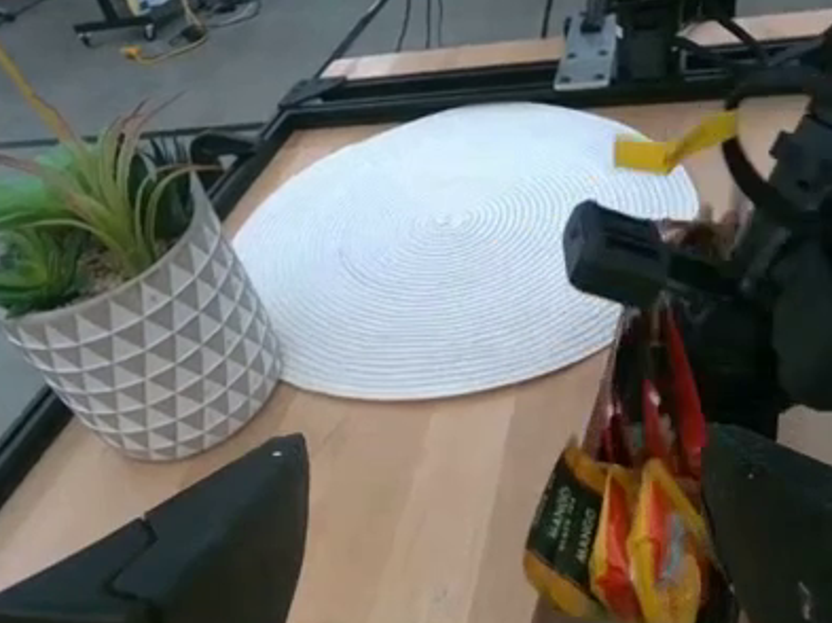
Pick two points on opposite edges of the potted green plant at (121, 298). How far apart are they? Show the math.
Real size ≈ 18.2 cm
Edge pixels: (52, 150), (193, 451)
Size in the image = √((193 - 52)² + (451 - 150)²) = 332 px
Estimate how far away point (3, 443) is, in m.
0.437
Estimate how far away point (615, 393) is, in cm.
28.0
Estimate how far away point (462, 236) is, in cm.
52.9
